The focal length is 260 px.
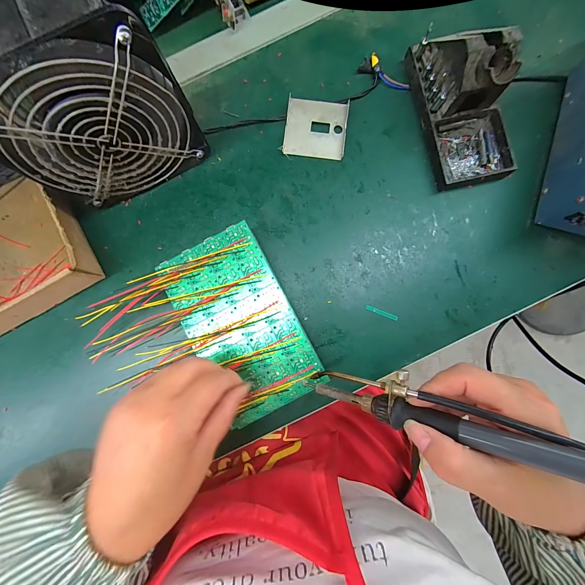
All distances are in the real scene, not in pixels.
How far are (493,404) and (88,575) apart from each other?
0.243m

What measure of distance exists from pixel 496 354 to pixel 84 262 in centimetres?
130.3

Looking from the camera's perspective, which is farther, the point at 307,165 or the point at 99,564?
the point at 307,165

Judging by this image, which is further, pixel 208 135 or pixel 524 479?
pixel 208 135

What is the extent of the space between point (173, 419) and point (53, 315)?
0.244m

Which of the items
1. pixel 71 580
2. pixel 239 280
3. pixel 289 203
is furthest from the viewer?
pixel 289 203

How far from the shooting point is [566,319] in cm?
105.1

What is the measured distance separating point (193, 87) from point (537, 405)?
43.0 cm

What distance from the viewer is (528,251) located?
29.0cm

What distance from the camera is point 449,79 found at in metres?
0.261

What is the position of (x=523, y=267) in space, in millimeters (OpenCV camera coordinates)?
(253, -27, 290)

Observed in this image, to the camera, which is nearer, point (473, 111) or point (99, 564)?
point (99, 564)

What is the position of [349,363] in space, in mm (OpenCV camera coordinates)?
(61, 76, 281)

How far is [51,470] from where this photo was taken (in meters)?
0.196

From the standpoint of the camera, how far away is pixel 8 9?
0.523 feet

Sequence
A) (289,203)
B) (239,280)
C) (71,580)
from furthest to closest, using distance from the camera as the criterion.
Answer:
(289,203), (239,280), (71,580)

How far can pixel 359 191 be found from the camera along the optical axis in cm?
29.7

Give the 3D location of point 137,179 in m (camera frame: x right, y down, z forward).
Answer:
(-0.165, -0.121, 0.281)

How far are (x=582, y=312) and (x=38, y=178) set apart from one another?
5.319 feet

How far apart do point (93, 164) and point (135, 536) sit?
0.285 meters

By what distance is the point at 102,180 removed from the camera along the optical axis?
0.261 m

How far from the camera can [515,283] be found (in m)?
0.287

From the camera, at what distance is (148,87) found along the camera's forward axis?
20.2cm
